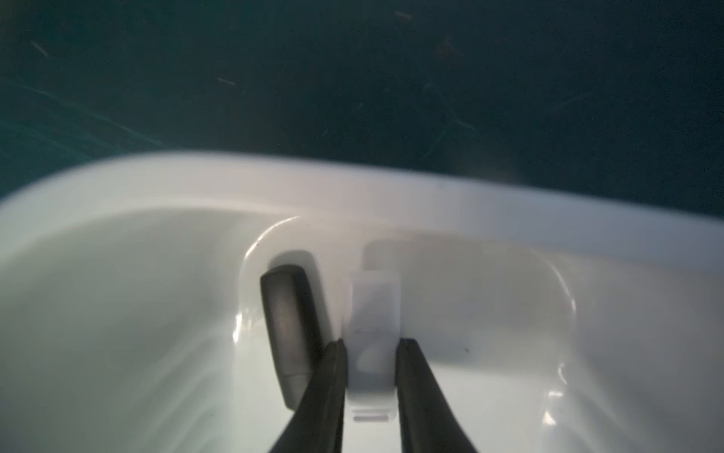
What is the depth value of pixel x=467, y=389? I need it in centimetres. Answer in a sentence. Its depth is about 10.6 centimeters.
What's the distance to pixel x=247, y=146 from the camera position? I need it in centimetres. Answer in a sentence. That's 9.3 centimeters.
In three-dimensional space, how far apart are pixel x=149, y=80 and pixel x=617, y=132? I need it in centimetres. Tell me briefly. Roughly 16.8 centimeters.
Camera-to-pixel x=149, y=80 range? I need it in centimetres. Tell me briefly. 9.1 centimeters or so.
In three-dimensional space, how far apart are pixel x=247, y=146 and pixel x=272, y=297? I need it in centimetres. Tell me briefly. Somewhere around 5.2 centimeters.
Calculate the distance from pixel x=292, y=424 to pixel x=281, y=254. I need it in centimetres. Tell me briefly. Estimated: 5.0 centimeters.
